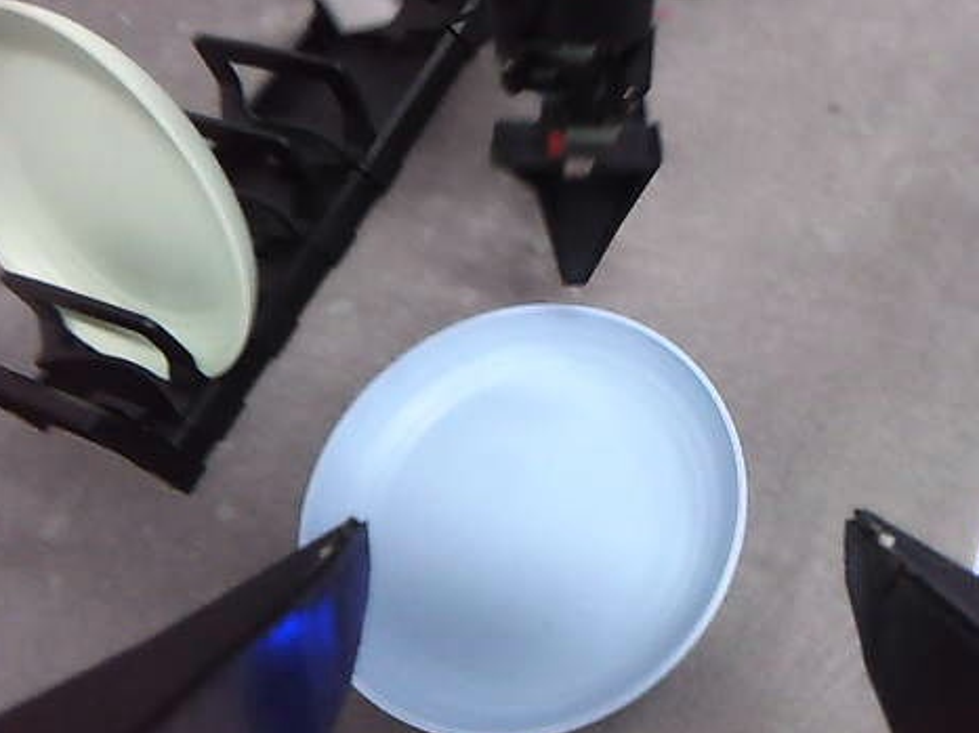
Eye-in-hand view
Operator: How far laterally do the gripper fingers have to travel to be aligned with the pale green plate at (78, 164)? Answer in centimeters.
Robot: Left by 25.9 centimeters.
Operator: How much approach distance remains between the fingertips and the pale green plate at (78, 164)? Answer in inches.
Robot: About 14.0 inches.
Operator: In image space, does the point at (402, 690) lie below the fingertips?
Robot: Yes.
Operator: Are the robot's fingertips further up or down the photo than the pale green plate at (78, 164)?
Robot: Down.
